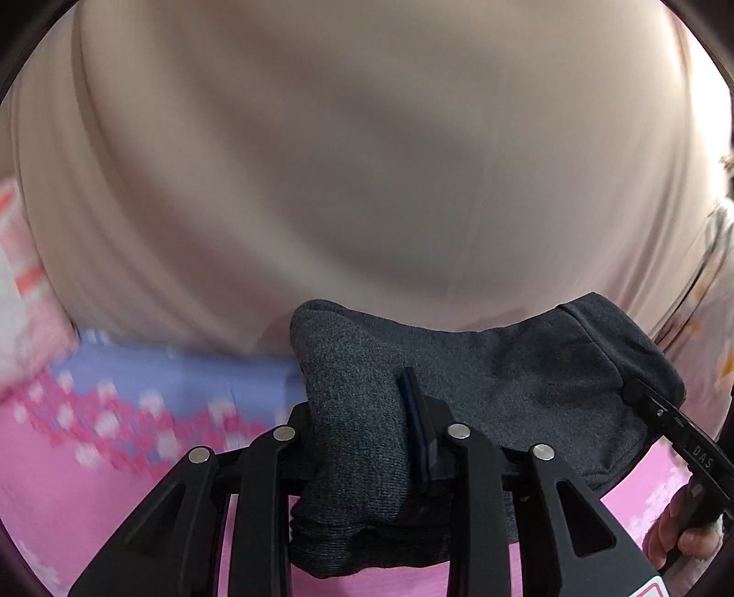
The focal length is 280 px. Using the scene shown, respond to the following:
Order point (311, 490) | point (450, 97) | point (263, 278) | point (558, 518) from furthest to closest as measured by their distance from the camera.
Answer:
point (263, 278) > point (450, 97) > point (311, 490) > point (558, 518)

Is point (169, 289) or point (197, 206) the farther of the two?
point (169, 289)

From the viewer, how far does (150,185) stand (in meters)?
0.177

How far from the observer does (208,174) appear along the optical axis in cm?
18.0

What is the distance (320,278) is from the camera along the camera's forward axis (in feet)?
0.821

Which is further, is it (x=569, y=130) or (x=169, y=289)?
(x=169, y=289)

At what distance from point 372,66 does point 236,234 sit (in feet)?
0.552

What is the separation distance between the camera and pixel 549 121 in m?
0.162

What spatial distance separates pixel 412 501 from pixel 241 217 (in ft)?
0.728

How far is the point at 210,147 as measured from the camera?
0.545 feet

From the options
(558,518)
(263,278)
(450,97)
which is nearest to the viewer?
(558,518)

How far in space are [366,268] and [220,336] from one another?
0.721 ft

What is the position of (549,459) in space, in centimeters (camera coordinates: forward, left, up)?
(6.0, -5.2, -4.3)

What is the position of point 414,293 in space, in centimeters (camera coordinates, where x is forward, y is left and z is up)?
(27.0, -4.4, 1.5)

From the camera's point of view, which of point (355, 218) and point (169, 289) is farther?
point (169, 289)

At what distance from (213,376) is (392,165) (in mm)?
338

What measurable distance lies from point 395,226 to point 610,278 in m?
0.373

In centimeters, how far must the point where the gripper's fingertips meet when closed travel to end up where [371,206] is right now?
13.7

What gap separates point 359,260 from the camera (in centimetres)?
24.1

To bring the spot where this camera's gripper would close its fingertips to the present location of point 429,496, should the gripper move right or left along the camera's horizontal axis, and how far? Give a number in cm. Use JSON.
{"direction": "right", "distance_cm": 1.8}

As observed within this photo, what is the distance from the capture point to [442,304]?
0.931 feet

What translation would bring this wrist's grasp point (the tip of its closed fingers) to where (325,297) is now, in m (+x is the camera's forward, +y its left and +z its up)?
(0.135, 0.040, 0.046)

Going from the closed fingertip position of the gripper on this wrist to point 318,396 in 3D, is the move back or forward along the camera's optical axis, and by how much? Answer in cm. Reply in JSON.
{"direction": "back", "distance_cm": 4.0}

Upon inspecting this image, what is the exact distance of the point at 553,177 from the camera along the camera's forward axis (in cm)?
19.6

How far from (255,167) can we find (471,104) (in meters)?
0.165

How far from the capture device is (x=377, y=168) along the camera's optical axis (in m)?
0.188

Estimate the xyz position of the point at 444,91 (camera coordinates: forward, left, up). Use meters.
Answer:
(0.149, -0.052, 0.150)
